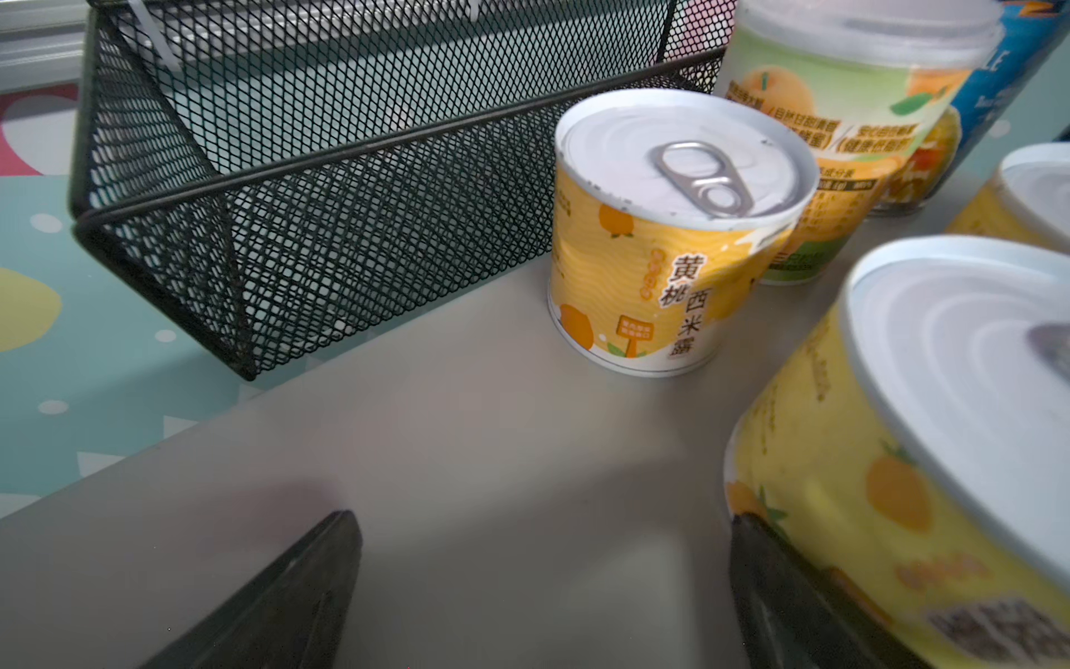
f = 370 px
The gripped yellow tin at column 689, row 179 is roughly 6.5 centimetres across.
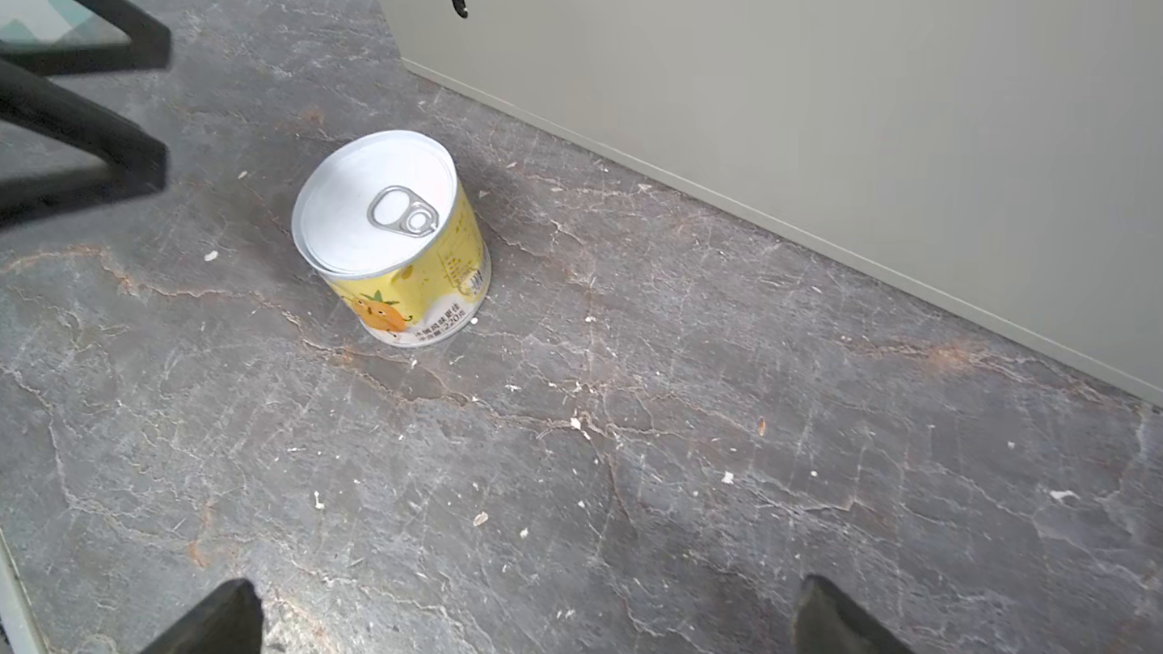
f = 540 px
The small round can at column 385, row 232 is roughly 6.9 centimetres across.
